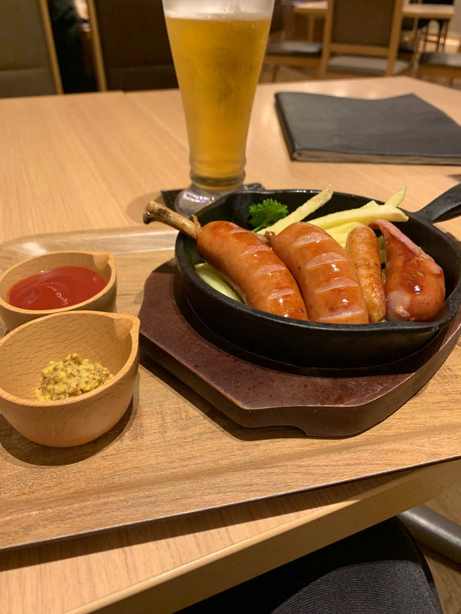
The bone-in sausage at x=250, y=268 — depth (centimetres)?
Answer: ~42.3 centimetres
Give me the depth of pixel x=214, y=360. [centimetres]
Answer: ~40.6 centimetres
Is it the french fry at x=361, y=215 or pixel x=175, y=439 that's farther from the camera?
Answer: the french fry at x=361, y=215
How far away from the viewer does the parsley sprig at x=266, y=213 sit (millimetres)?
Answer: ~509 millimetres
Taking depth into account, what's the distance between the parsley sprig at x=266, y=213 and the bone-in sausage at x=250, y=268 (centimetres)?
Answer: ~10.0 centimetres
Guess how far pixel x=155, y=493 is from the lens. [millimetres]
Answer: ~350 millimetres
